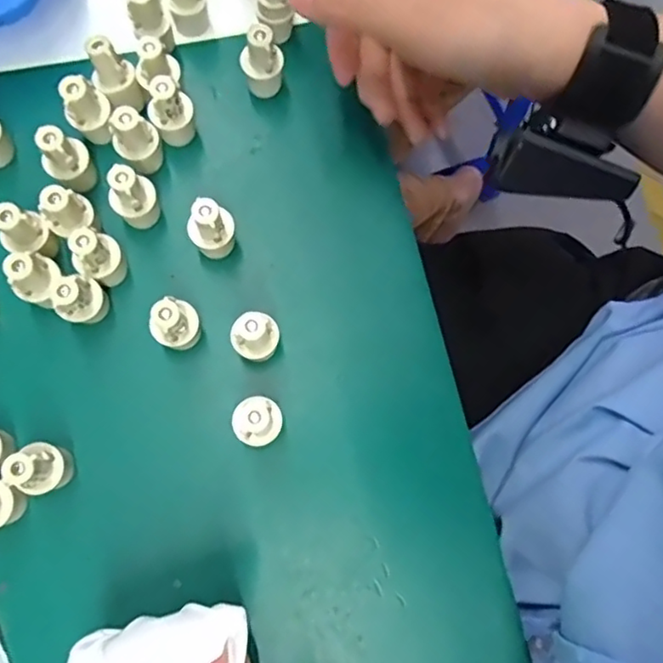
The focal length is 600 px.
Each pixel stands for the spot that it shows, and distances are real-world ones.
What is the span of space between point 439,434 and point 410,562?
0.217 ft

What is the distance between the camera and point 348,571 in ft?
0.995

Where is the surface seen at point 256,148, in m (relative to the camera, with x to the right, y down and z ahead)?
(-0.044, -0.107, 0.351)

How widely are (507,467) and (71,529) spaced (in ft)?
0.836

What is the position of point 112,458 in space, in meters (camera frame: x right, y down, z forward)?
(-0.112, 0.065, 0.309)

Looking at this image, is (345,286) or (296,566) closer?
(296,566)

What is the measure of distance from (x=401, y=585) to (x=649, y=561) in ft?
0.401

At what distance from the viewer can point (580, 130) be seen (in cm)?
28.9

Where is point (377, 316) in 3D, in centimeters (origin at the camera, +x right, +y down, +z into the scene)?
(2.5, -0.8, 33.0)

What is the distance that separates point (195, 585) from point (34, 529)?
8.5 centimetres

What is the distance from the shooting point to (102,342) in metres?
0.325

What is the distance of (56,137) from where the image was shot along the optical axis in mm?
304

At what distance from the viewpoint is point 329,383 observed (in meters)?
0.321

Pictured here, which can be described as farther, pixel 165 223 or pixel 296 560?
pixel 165 223

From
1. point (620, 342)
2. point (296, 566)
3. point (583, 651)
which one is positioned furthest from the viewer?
point (620, 342)

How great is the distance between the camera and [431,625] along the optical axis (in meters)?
0.303

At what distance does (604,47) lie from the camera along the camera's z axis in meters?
0.254

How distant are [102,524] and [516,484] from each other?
9.16 inches

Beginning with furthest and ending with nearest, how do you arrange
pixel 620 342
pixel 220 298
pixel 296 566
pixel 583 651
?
pixel 620 342 > pixel 220 298 > pixel 296 566 > pixel 583 651

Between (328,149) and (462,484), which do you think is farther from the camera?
(328,149)

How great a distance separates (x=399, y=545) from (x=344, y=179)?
0.662 feet

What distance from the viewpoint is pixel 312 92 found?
1.161 feet

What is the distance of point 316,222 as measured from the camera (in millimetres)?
342
